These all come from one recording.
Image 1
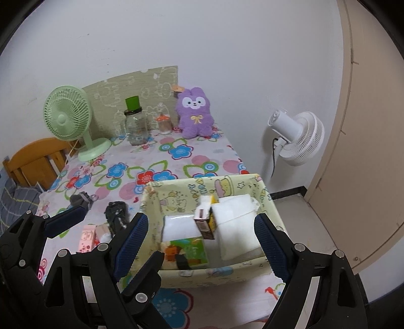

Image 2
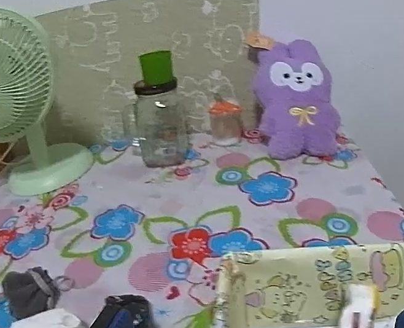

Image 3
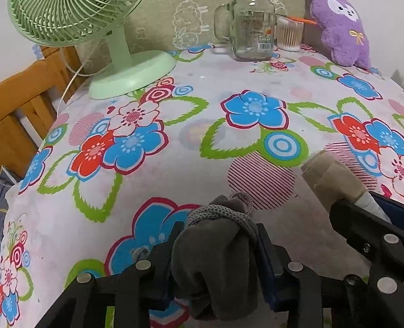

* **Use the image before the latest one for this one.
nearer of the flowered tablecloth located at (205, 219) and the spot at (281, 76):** The flowered tablecloth located at (205, 219).
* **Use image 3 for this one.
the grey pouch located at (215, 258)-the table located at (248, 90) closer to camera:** The grey pouch.
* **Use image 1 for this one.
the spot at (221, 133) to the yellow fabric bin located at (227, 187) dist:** 39.7 cm.
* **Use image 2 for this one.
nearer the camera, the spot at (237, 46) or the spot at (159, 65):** The spot at (159, 65).
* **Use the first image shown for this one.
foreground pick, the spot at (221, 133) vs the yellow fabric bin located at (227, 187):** The yellow fabric bin located at (227, 187).
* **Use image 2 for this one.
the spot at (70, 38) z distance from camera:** 68.2 cm.
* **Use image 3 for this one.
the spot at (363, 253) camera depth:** 6.1 cm.
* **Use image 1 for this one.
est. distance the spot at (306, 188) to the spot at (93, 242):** 151.8 cm.
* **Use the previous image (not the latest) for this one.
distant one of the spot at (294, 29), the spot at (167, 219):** The spot at (294, 29).
